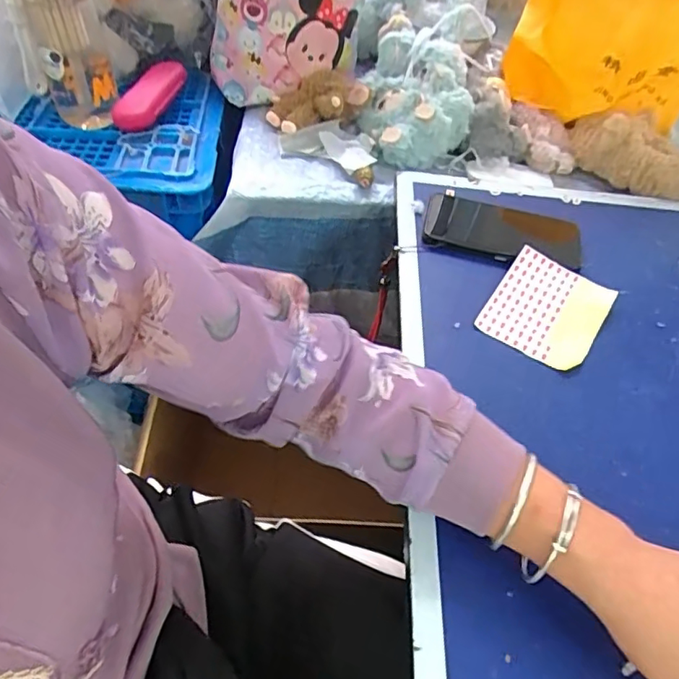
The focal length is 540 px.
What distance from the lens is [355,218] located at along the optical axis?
25.61 inches

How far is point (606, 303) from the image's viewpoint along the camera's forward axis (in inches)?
20.83

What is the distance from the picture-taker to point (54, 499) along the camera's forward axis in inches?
9.64

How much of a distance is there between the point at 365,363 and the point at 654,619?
0.705 feet

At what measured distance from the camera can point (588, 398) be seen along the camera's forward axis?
0.46m

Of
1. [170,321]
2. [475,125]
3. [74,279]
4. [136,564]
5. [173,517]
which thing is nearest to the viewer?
[74,279]

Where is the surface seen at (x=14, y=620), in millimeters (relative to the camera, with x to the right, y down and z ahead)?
(-138, 119, 229)

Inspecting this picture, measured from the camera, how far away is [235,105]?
0.72 metres

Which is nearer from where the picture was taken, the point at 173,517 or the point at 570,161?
the point at 173,517

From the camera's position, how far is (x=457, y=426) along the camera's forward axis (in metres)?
0.34

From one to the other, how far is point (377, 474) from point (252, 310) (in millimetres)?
138

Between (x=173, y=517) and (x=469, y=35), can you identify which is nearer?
(x=173, y=517)

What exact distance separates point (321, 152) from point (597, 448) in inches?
18.21

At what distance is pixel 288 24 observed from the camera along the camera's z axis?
64.7 cm

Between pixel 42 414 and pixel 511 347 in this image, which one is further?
pixel 511 347

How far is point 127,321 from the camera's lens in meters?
0.26

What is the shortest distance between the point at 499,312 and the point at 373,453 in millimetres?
235

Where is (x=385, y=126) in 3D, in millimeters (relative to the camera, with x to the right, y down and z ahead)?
(58, -267, 679)

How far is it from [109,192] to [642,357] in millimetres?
465

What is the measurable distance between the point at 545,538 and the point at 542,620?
0.07 meters

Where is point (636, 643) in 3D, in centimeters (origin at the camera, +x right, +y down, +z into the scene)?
(16.6, 17.0, 30.3)

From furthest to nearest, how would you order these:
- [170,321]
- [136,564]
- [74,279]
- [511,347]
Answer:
[511,347] → [136,564] → [170,321] → [74,279]

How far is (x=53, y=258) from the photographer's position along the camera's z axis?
22.5cm
